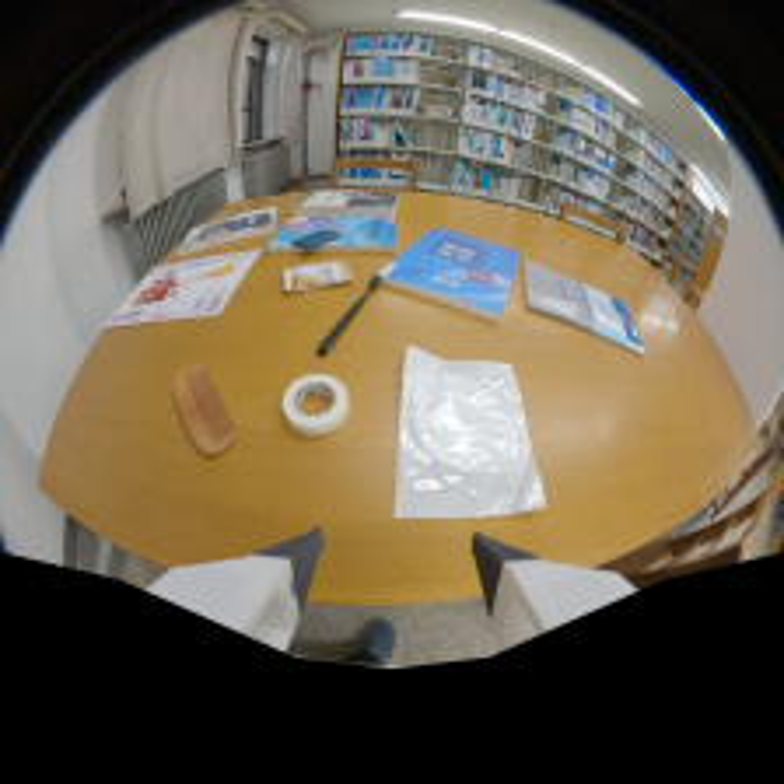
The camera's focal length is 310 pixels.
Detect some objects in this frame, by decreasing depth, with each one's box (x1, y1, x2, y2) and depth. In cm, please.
wooden chair: [329, 158, 420, 189], 104.8 cm
wooden chair: [560, 203, 623, 242], 94.5 cm
blue book: [266, 217, 396, 252], 57.1 cm
blue book: [382, 228, 518, 322], 49.8 cm
white magazine: [105, 252, 262, 329], 45.3 cm
small snack packet: [284, 262, 354, 290], 45.0 cm
white tape roll: [284, 374, 350, 434], 31.0 cm
clear plastic bag: [396, 346, 546, 518], 29.9 cm
brown wooden comb: [175, 364, 238, 455], 28.8 cm

